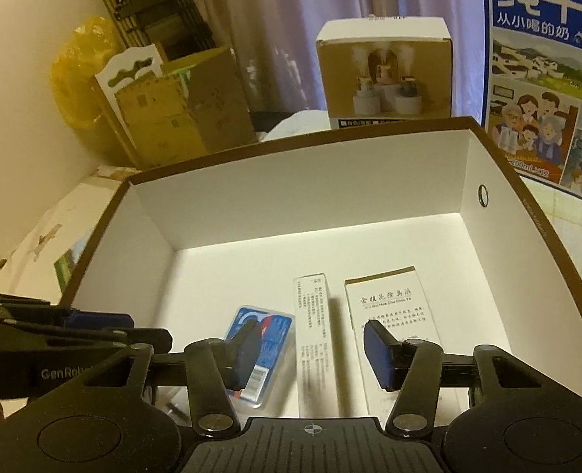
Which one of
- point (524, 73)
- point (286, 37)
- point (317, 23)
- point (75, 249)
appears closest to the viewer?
point (524, 73)

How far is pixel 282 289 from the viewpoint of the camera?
314 millimetres

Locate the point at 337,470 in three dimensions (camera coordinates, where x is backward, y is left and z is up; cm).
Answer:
(-4.4, -0.7, -3.8)

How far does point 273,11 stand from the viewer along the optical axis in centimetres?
125.7

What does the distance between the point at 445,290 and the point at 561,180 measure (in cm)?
22.9

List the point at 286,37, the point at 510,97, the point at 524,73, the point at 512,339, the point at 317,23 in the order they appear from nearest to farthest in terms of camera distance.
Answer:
the point at 512,339 → the point at 524,73 → the point at 510,97 → the point at 317,23 → the point at 286,37

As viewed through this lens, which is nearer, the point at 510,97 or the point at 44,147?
the point at 510,97

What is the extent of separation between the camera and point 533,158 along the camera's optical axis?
316 mm

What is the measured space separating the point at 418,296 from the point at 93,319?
23.4 cm

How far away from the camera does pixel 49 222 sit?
3.908ft

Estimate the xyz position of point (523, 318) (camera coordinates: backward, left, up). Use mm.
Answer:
(-192, -168, -59)

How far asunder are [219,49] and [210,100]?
200 millimetres

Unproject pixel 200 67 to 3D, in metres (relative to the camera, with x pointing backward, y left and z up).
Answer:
(-0.891, 0.283, 0.516)

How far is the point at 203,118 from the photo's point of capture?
983 mm

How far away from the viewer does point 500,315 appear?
234 mm

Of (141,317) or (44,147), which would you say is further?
(44,147)

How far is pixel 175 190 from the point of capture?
1.045ft

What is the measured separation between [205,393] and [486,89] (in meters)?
0.399

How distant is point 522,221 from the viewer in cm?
18.7

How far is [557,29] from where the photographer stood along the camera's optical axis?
0.643ft

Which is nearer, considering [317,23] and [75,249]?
[75,249]

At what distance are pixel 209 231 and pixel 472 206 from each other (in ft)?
0.908

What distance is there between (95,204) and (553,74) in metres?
1.393
